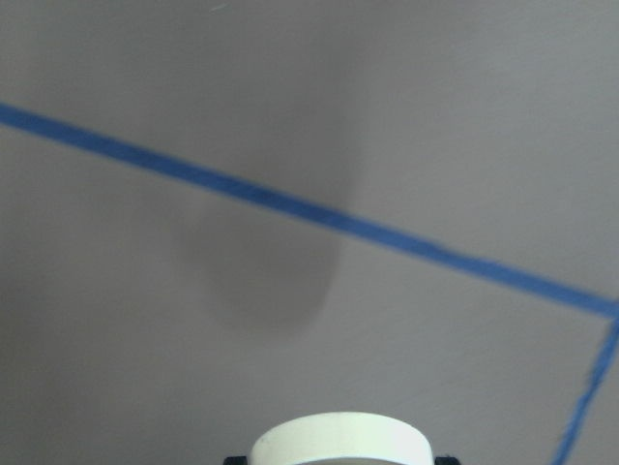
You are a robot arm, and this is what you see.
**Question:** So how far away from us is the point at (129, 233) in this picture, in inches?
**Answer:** 9.3 inches.

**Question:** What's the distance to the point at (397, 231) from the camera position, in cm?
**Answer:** 23.9 centimetres.

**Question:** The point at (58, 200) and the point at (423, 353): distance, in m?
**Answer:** 0.211 metres.

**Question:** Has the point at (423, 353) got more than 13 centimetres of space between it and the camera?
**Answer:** Yep.

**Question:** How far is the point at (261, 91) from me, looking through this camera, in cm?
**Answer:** 22.5 centimetres.

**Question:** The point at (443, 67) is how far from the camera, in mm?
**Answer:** 225 millimetres.

